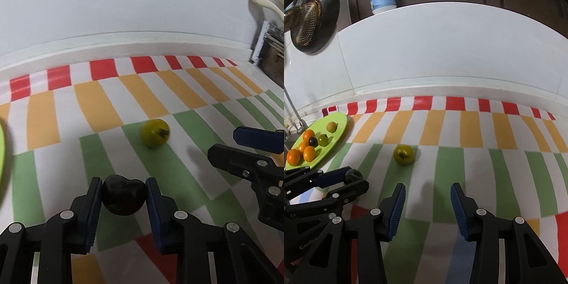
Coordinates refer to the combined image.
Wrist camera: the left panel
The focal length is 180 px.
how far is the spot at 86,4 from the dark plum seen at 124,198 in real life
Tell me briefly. Around 0.270 meters.
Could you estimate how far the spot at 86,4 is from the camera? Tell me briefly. 0.197 meters from the camera.
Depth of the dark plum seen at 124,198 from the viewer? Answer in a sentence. I'd estimate 0.105 meters.
